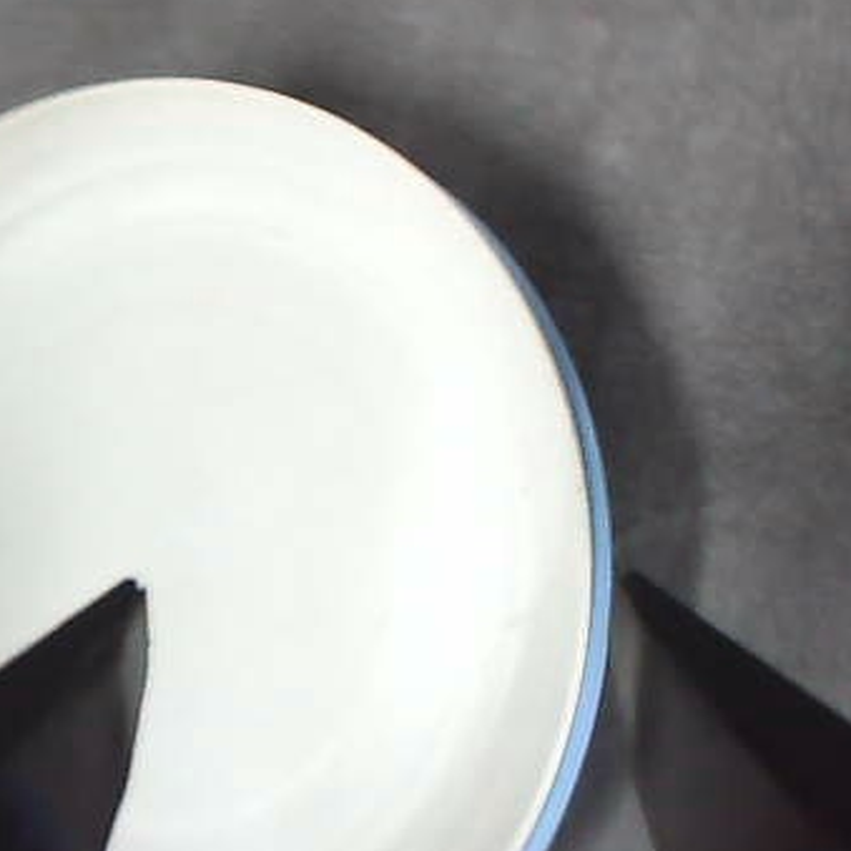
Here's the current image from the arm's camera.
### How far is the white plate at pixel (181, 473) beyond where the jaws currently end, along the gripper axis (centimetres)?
The approach-axis offset between the TCP and the white plate at pixel (181, 473) is 12.5 cm.

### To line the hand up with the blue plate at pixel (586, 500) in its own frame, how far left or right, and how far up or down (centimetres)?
To center the blue plate at pixel (586, 500) on the tool axis, the gripper moves 3.6 cm to the right and 2.4 cm down.

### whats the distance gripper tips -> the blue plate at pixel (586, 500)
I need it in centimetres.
Distance from the claw tips to the blue plate at pixel (586, 500) is estimated at 8.1 cm.

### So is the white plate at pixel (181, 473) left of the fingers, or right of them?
Measured against the claw, the white plate at pixel (181, 473) lies left.

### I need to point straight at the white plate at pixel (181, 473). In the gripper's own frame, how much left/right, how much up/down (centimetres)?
To line the gripper up with the white plate at pixel (181, 473) in its own frame, it should move 4.4 cm to the left and 4.9 cm down.

